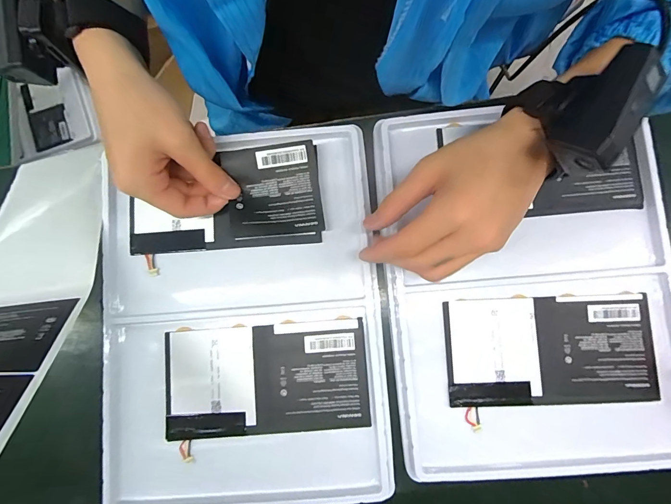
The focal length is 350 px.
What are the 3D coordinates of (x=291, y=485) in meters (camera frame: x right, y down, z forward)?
(-0.037, 0.195, 0.297)

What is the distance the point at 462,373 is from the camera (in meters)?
0.31

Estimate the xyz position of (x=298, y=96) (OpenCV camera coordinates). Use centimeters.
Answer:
(-4.2, -17.8, 40.6)

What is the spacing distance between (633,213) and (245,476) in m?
0.41

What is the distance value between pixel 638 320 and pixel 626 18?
9.19 inches

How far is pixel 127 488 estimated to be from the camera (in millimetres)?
294

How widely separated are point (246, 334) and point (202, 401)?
0.220 ft

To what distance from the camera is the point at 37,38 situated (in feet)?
0.81

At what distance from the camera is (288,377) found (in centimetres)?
30.6

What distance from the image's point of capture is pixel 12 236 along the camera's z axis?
1.000 ft

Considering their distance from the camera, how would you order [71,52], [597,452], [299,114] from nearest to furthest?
[71,52]
[597,452]
[299,114]

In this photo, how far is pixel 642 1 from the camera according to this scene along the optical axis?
228mm

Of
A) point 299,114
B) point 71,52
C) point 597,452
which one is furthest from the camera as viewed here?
point 299,114

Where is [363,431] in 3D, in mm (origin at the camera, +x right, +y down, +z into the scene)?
(24, 153, 302)

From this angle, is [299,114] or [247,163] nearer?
[247,163]

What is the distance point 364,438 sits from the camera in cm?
30.0

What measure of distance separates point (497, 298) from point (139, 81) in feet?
1.10

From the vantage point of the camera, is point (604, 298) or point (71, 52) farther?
point (604, 298)

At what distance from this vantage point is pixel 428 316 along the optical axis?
0.32m

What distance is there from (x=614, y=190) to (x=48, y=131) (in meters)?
1.05

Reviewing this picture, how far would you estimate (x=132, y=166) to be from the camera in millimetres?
253

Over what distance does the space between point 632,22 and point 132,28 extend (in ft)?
1.16
